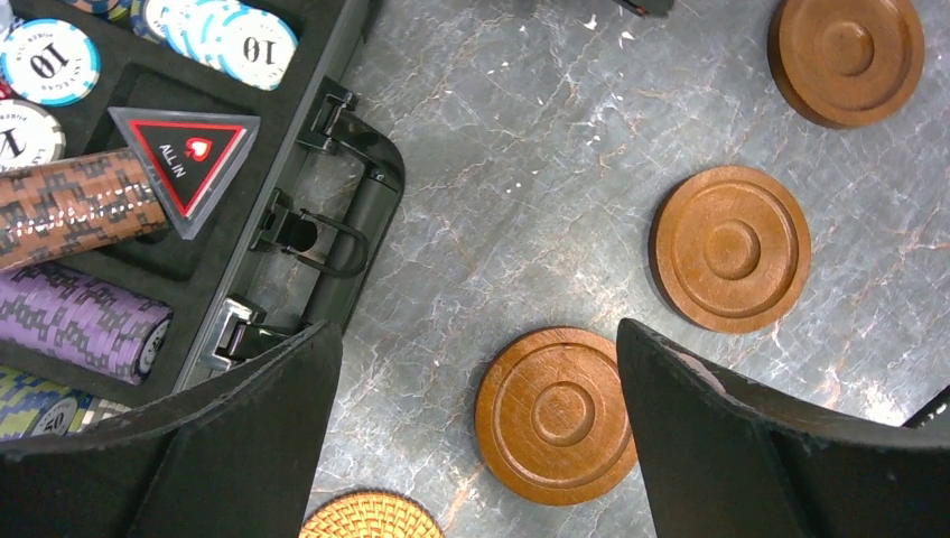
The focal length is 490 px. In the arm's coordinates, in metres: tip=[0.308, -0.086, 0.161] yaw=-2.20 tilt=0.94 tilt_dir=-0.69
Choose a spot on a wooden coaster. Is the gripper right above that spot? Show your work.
Wooden coaster: at (552, 425)
Where the gripper would land: (458, 314)
Gap right in the image ~ 0.058 m
Gap up in the image ~ -0.069 m
Image right, in the arm's axes = (cos(yaw), sin(yaw)) = (cos(-2.20), sin(-2.20)) = (-0.589, -0.808)
Image up, in the arm's axes = (-sin(yaw), cos(yaw)) = (0.808, -0.589)
Move = gap right * image right + gap up * image up = 0.058 * (-0.589, -0.808) + (-0.069) * (0.808, -0.589) = (-0.090, -0.006) m
Target = tip + move = (0.308, -0.086) + (-0.090, -0.006) = (0.218, -0.092) m
Length of the move = sqrt((-0.090)**2 + (-0.006)**2) = 0.090 m
Lined up (within 0.02 m)? 0.090 >= 0.02, so no
